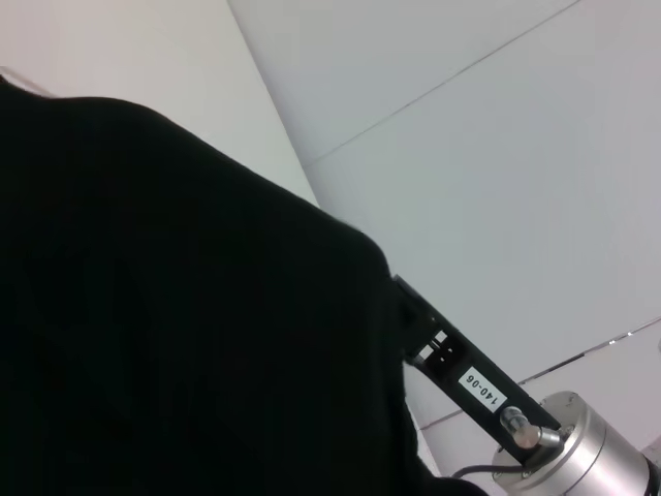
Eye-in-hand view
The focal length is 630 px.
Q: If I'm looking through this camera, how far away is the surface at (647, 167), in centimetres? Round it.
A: Roughly 64 centimetres
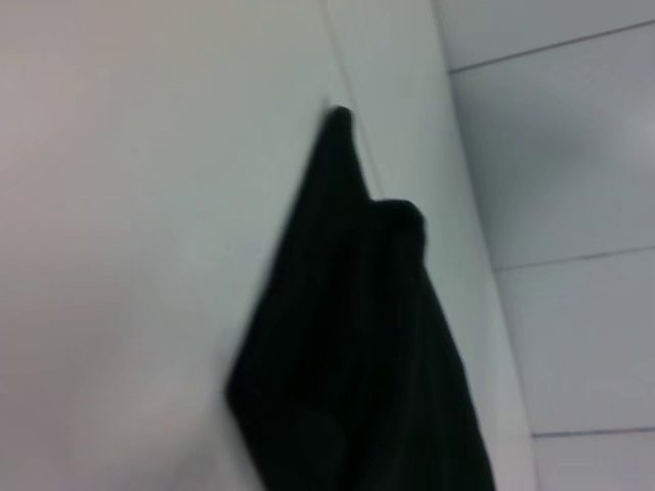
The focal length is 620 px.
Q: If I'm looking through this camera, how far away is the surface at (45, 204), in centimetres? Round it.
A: Roughly 14 centimetres
